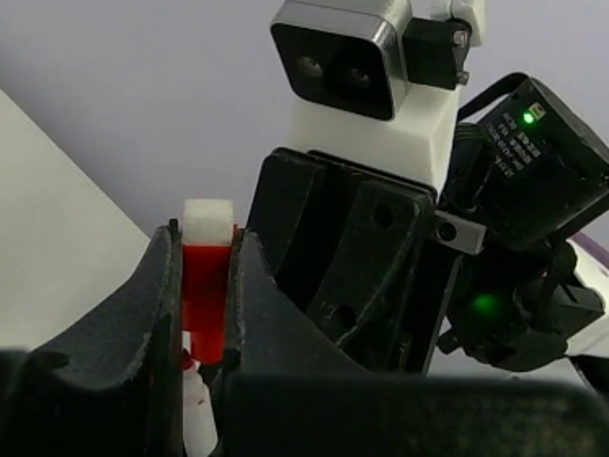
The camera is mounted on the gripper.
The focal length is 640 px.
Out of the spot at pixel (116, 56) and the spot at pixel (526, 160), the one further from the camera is the spot at pixel (116, 56).
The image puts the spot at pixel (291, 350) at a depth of 3.3 in.
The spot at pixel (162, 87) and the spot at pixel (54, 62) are 5.5 in apart.
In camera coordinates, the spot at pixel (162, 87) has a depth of 29.7 in.
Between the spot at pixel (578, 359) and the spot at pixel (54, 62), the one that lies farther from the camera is the spot at pixel (54, 62).
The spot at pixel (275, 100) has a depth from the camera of 29.6 in.
